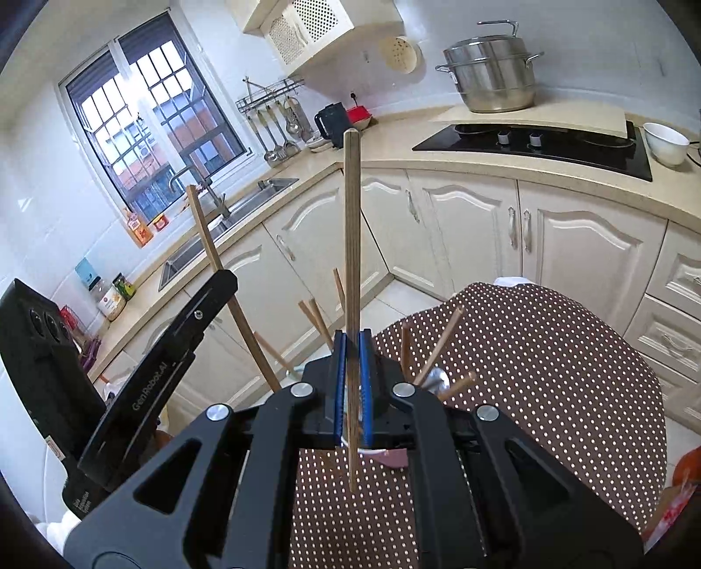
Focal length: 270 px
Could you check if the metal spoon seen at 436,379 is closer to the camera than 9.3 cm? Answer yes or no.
No.
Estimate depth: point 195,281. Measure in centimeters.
95.1
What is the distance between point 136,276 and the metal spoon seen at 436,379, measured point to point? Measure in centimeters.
168.3
